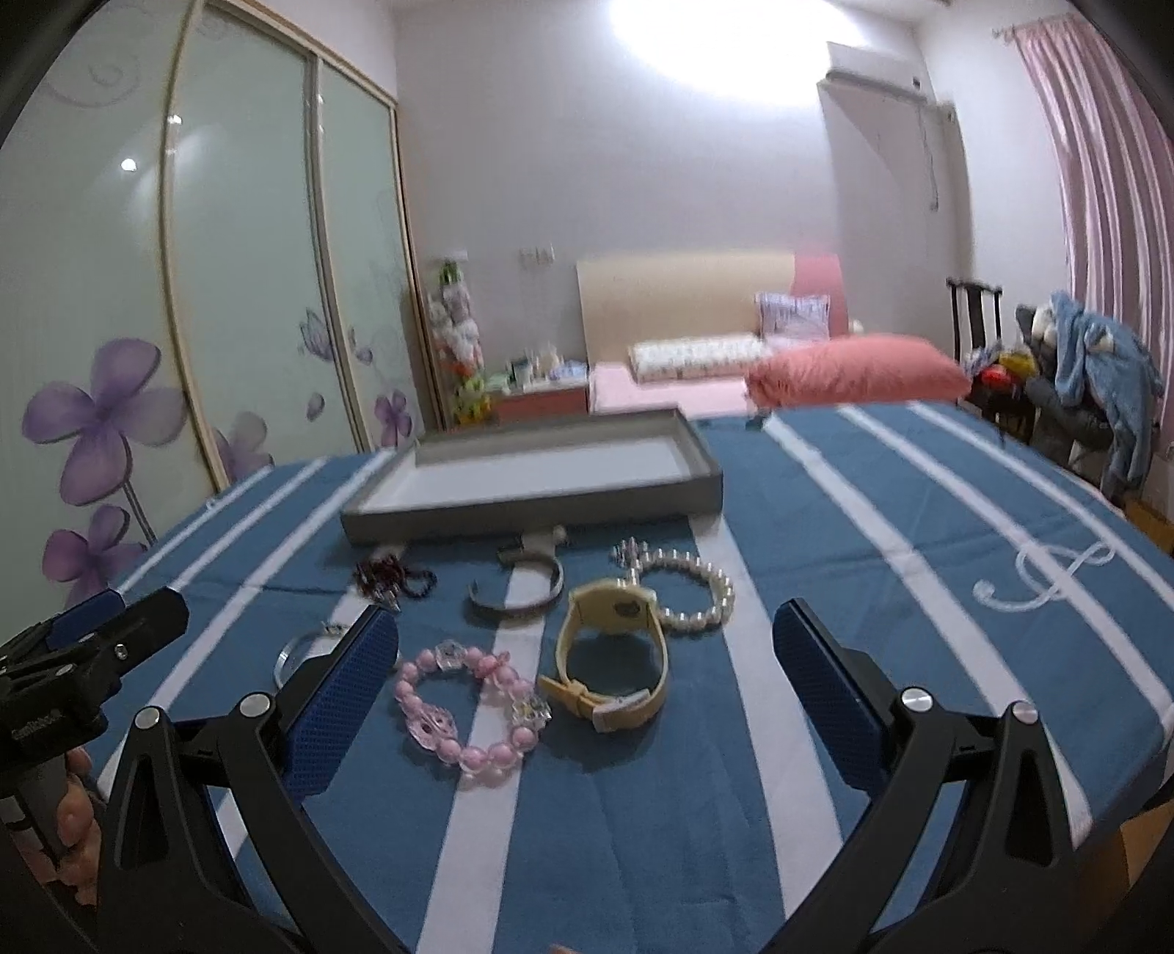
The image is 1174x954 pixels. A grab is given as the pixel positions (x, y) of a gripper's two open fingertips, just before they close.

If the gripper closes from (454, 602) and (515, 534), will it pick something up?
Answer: No

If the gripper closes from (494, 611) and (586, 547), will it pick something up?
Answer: No

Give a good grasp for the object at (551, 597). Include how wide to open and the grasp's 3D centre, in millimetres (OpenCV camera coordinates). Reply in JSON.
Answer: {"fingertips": [[456, 599], [579, 569]], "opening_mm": 85, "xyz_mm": [-46, 72, 293]}

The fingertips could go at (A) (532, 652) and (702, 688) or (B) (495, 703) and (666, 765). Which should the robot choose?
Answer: A

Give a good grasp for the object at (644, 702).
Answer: [[519, 680], [690, 658]]

